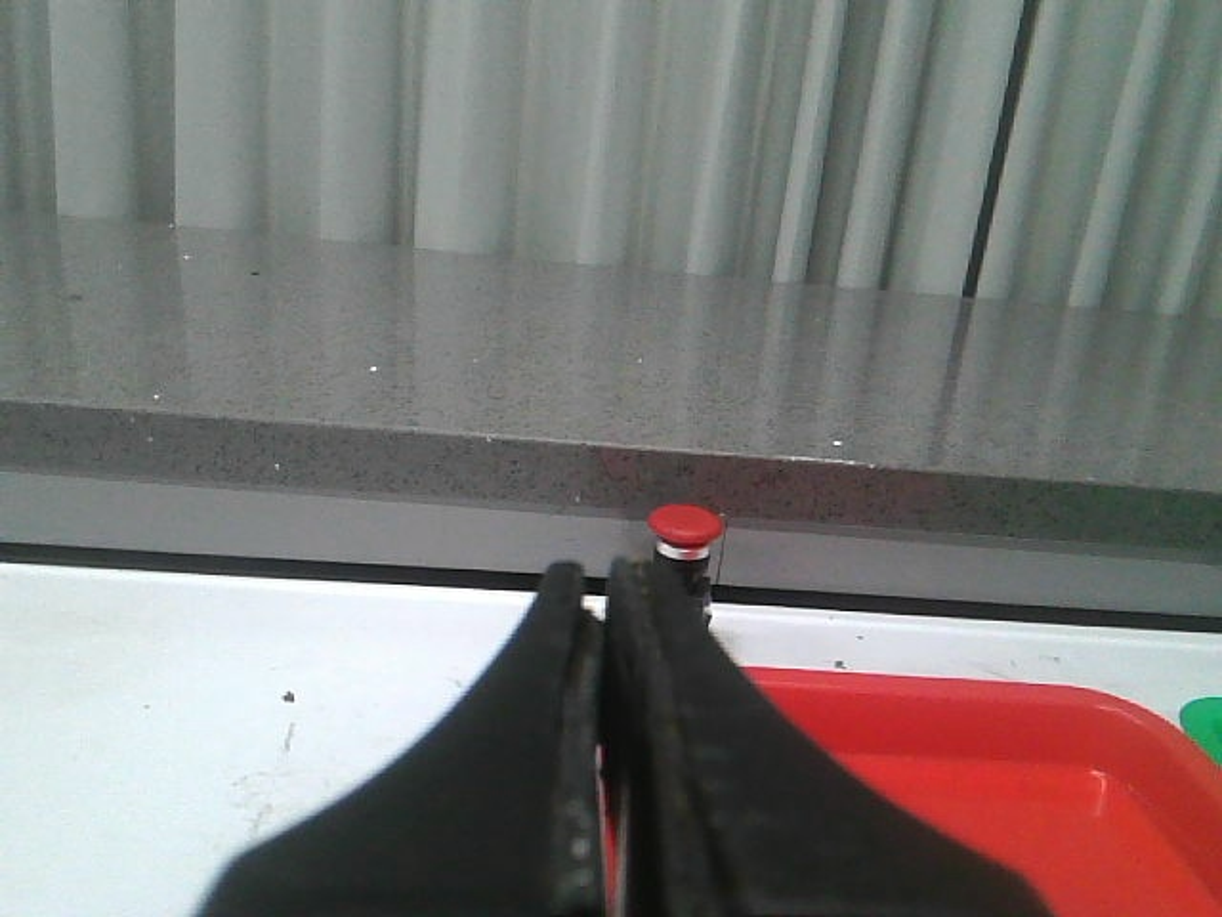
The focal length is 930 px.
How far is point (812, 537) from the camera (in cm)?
56.0
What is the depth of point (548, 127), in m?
1.108
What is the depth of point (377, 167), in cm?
109.0
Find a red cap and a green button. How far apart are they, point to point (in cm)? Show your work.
Red cap: at (690, 526), depth ≈ 48.0 cm
Green button: at (1194, 721), depth ≈ 43.2 cm
Offset in the image plane ≈ 24.2 cm
Depth offset = 48.0 - 43.2 = 4.8 cm
Straight-line distance = √(offset in the image plane² + depth offset²) = √(24.2² + 4.8²) = 24.7 cm
